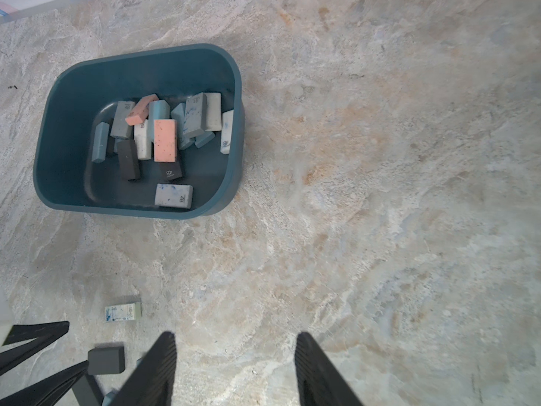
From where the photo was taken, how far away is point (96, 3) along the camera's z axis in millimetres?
367

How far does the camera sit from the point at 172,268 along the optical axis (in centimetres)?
28.0

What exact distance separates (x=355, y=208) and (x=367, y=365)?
0.435ft

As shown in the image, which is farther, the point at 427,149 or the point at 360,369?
the point at 427,149

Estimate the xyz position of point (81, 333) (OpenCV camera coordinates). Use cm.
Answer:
(-23.5, 15.2, 28.5)

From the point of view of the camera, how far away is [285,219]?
10.60 inches

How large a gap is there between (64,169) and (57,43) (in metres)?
0.239

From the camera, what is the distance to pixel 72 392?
0.275 m

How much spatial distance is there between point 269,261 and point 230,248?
0.045 m

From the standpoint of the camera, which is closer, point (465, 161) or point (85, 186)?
point (465, 161)

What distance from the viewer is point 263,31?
1.011ft

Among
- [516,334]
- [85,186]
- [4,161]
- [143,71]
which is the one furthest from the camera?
[4,161]

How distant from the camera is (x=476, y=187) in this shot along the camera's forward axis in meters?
0.249

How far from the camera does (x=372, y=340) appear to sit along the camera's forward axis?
0.241 metres

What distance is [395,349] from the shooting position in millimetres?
237

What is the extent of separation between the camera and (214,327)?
263 millimetres

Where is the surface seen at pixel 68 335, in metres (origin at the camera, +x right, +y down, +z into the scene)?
(-0.257, 0.158, 0.288)

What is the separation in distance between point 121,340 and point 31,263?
181 mm

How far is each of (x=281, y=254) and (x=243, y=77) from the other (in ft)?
0.657

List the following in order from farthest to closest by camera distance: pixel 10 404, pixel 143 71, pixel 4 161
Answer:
pixel 4 161, pixel 143 71, pixel 10 404

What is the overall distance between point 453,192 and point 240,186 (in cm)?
20.1

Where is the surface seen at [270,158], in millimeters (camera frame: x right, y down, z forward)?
(-2, -45, 282)

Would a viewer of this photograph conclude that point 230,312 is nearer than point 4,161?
Yes
